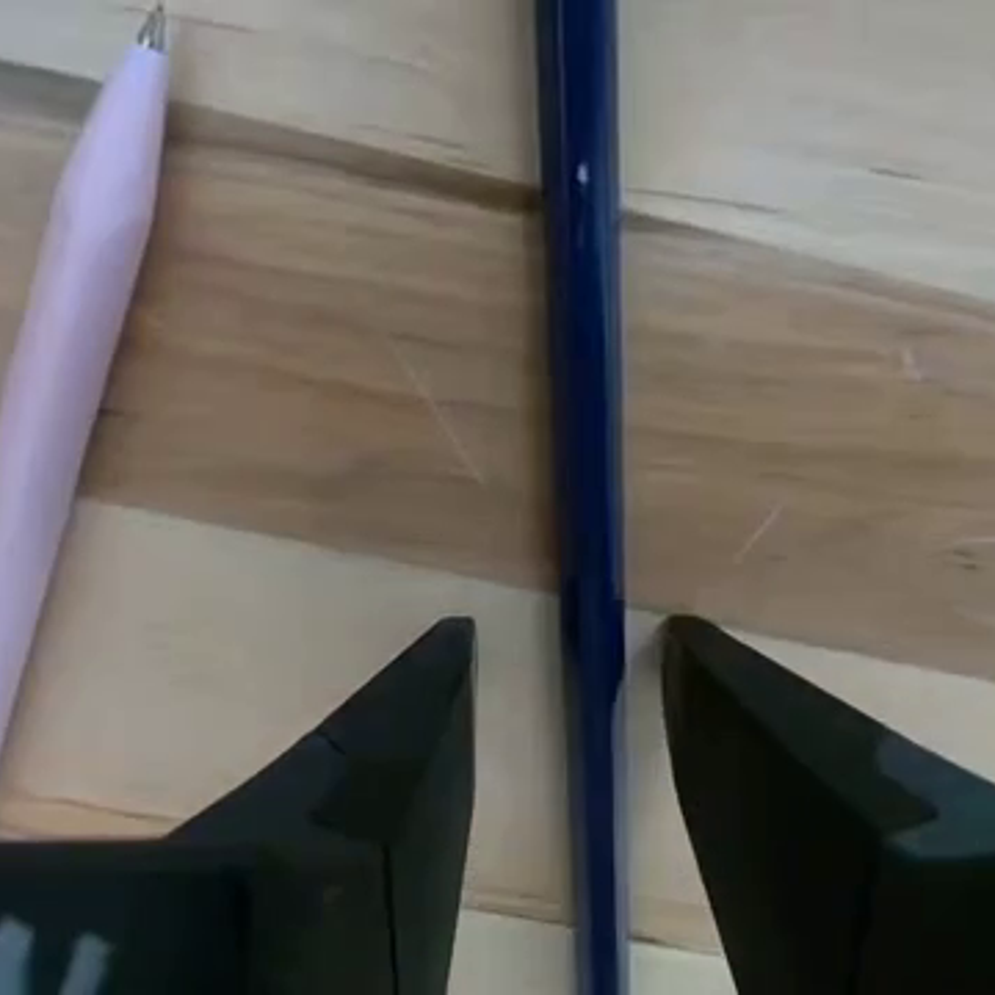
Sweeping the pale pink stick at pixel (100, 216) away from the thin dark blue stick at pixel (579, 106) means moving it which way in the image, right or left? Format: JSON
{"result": "left"}
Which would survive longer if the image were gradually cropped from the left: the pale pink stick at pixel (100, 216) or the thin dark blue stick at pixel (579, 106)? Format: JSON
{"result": "the thin dark blue stick"}
